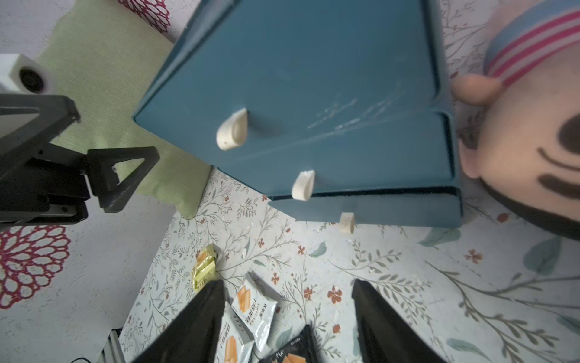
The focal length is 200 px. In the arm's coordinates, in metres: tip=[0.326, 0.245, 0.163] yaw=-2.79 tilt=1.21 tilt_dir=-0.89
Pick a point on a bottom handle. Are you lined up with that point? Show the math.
Bottom handle: at (347, 222)
Where the gripper would land if lowered vertically: (393, 315)
Gap right in the picture ≈ -0.010 m
Gap up in the picture ≈ 0.074 m
Picture right, in the arm's axes = (cos(yaw), sin(yaw)) = (cos(-2.79), sin(-2.79)) = (-0.939, -0.344)
Picture up, in the arm's axes = (-sin(yaw), cos(yaw)) = (0.344, -0.939)
Move = gap right · picture right + gap up · picture up = -0.010 · (-0.939, -0.344) + 0.074 · (0.344, -0.939) = (0.035, -0.066) m
New position = tip + move = (0.326, 0.245) + (0.035, -0.066) = (0.361, 0.179) m
Distance to move = √(0.035² + (-0.066)²) = 0.075 m
Lined up (within 0.02 m)? 0.075 ≥ 0.02, so no
